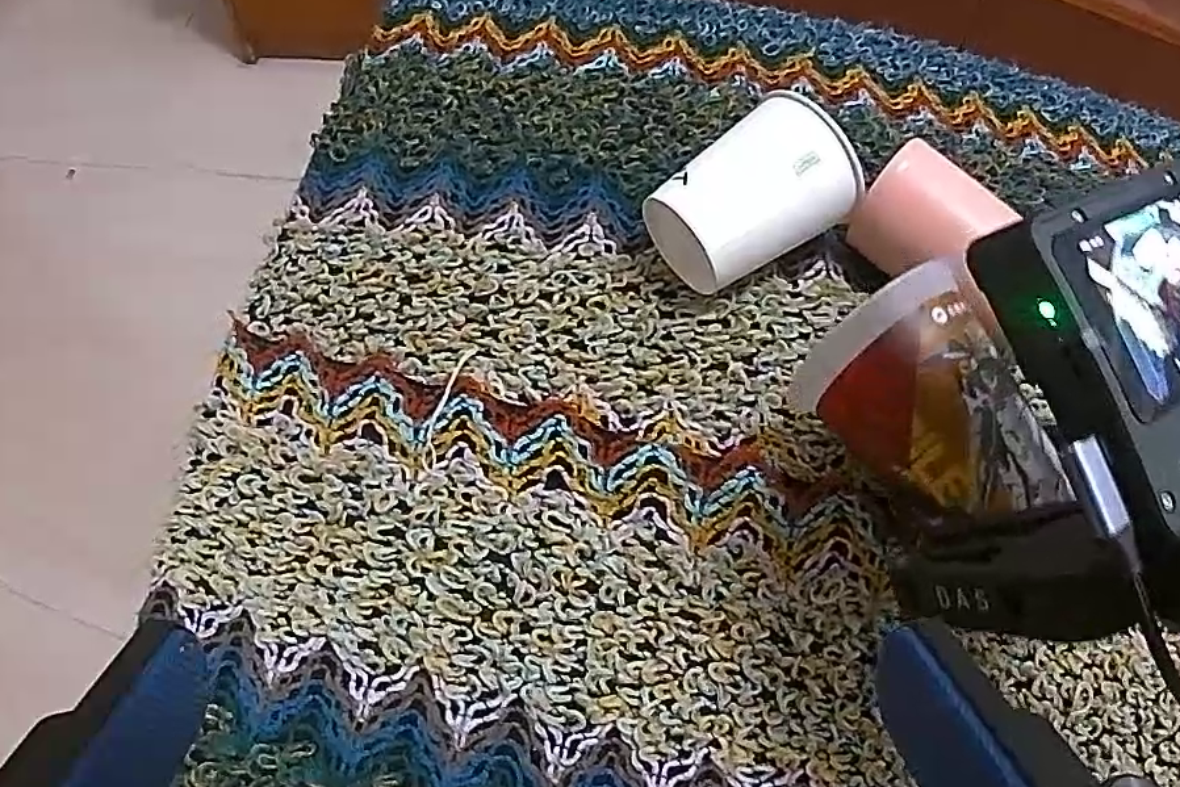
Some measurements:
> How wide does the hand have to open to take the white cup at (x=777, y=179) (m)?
Roughly 0.059 m.
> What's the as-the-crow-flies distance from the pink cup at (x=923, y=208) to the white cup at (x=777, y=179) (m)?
0.070 m
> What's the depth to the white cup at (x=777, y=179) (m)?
0.332 m, roughly.
